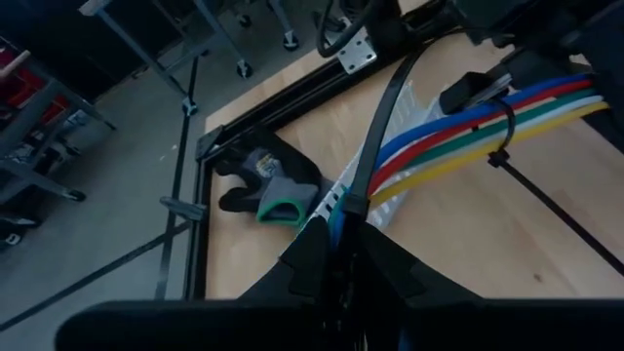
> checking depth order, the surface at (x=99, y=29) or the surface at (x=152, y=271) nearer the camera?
the surface at (x=152, y=271)
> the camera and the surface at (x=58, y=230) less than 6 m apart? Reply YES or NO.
YES
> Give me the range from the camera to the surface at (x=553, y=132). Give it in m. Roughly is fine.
0.3 m
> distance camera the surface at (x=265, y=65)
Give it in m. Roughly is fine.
2.4 m
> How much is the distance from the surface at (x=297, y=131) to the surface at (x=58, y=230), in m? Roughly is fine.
3.1 m
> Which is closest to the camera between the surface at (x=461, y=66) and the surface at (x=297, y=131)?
the surface at (x=461, y=66)
